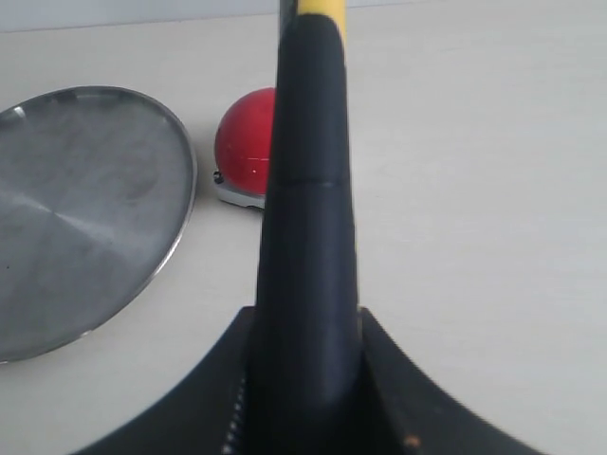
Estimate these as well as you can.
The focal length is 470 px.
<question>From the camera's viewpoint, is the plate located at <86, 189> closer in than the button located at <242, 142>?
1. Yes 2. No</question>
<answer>2. No</answer>
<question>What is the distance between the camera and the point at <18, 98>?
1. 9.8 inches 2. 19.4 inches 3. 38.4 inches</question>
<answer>2. 19.4 inches</answer>
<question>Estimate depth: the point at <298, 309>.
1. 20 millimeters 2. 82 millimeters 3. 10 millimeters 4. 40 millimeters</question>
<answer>2. 82 millimeters</answer>
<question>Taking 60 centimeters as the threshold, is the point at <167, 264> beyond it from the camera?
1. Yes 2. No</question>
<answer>2. No</answer>
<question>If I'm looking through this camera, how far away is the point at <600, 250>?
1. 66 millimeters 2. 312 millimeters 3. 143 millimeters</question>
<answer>2. 312 millimeters</answer>
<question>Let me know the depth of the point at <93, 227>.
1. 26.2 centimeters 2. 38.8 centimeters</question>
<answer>2. 38.8 centimeters</answer>
